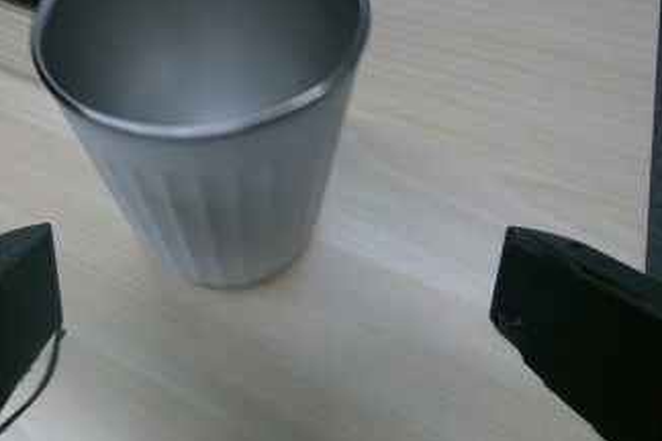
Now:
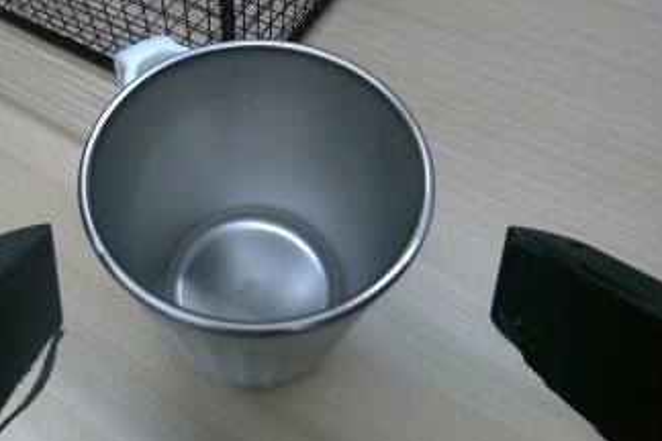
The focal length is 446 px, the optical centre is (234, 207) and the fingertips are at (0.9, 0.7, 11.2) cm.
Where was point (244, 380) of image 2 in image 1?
[219, 280]
